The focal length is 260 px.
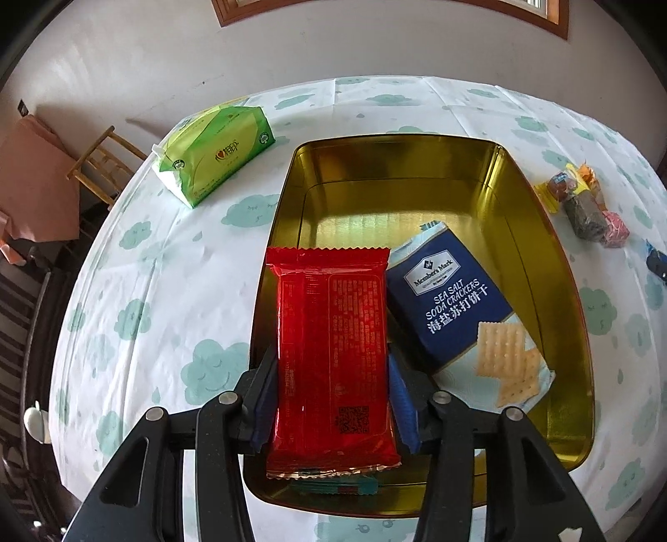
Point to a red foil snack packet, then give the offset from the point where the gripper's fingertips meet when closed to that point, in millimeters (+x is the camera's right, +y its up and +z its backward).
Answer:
(331, 354), offset (0, 7, 33)

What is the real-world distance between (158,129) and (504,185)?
160.5cm

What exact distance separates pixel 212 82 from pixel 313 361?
1.326 m

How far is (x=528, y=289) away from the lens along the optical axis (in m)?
0.148

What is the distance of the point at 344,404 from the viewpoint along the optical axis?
0.303 ft

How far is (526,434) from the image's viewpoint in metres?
0.051

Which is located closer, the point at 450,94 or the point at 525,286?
the point at 525,286

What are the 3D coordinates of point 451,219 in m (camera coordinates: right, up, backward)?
(0.096, 0.052, -0.187)

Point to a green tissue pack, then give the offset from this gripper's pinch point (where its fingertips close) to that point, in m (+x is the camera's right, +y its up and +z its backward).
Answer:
(216, 154), offset (-0.123, 0.172, -0.100)

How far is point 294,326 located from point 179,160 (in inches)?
9.55

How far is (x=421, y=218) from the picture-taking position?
0.191 meters

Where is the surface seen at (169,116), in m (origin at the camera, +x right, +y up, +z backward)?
(-0.873, 0.890, -0.948)

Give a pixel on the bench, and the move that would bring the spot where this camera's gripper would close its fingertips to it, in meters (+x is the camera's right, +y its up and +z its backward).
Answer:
(145, 292), offset (-0.184, 0.026, -0.075)

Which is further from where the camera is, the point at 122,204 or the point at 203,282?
the point at 122,204

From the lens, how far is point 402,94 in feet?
1.022

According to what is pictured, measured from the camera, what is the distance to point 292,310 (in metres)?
0.101

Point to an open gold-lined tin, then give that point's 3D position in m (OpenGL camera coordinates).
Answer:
(537, 234), at (0.139, 0.033, -0.130)

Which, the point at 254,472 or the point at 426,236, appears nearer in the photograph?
the point at 254,472

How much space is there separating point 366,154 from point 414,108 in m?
0.190

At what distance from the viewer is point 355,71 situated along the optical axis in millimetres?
805

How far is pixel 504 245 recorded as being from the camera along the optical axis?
16.9 centimetres
